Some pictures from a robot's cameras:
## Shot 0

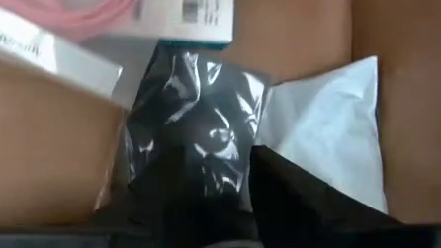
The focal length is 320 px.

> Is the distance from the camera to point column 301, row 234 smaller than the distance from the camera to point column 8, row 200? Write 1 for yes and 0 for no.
1
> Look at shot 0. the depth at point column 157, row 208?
around 64mm
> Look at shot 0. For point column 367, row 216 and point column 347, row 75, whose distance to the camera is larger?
point column 347, row 75
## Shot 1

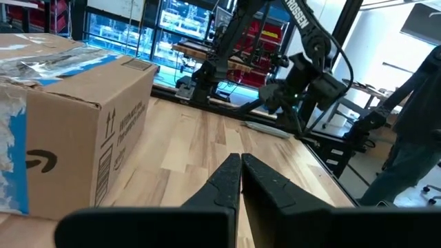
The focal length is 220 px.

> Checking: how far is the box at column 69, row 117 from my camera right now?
around 215mm
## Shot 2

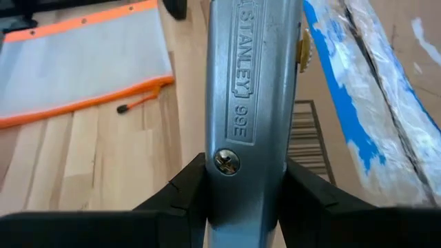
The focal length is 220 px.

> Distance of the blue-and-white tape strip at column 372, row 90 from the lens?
around 190mm
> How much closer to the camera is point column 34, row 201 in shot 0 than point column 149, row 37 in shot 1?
4667mm
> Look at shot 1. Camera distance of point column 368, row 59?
around 4164mm
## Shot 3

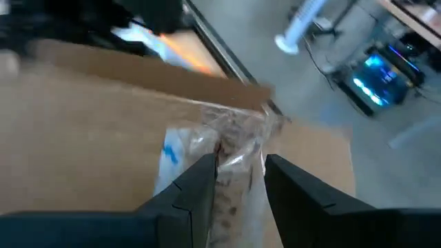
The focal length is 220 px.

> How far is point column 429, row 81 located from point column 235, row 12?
around 2089mm
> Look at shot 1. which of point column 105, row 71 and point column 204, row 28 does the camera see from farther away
point column 204, row 28
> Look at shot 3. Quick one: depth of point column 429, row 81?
around 2116mm
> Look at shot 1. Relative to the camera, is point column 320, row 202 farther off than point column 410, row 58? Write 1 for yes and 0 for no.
0
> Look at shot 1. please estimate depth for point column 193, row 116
around 680mm
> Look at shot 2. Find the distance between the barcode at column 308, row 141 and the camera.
around 175mm
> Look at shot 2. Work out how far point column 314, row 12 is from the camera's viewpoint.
around 240mm
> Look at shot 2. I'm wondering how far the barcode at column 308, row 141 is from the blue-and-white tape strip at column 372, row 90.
around 77mm
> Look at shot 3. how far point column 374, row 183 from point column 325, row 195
around 2203mm
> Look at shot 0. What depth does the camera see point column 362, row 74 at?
around 160mm
